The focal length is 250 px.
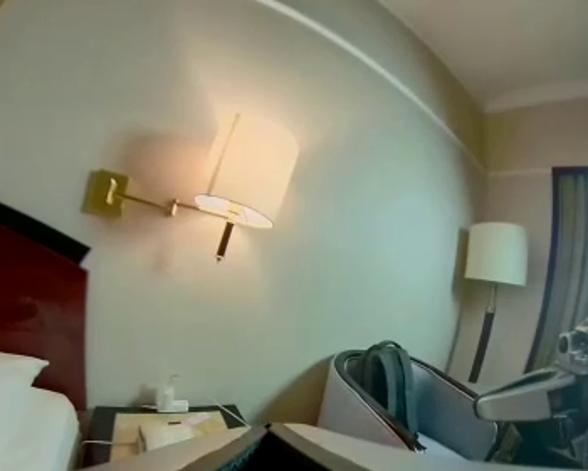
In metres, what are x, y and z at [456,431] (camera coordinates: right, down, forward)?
(0.803, 0.865, 0.876)

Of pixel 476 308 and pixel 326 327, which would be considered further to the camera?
pixel 476 308

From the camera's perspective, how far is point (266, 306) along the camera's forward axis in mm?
912

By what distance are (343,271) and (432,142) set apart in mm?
1114

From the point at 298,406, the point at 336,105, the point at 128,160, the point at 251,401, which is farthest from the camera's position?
the point at 336,105

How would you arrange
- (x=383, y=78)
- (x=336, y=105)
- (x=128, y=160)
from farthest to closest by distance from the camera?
(x=383, y=78) → (x=336, y=105) → (x=128, y=160)

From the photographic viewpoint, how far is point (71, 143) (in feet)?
1.958

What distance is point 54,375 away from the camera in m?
0.490

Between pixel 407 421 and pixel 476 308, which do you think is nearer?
pixel 407 421

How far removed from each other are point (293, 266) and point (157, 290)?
0.504 metres

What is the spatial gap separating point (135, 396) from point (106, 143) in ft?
2.691

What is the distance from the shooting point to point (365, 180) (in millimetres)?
1206

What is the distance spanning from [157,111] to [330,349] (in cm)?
114.8

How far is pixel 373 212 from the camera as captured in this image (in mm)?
1233

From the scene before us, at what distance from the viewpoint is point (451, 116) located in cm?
175.6

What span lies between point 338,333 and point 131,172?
40.80 inches

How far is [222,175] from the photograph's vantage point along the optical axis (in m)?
0.634

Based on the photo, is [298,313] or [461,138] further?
[461,138]

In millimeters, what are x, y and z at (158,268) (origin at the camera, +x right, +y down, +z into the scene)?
(-418, 90, 720)

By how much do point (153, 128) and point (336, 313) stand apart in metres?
1.004

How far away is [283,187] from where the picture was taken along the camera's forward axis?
75.0cm

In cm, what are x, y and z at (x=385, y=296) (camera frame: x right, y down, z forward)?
(48.4, 30.6, 127.7)

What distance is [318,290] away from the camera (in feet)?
3.422
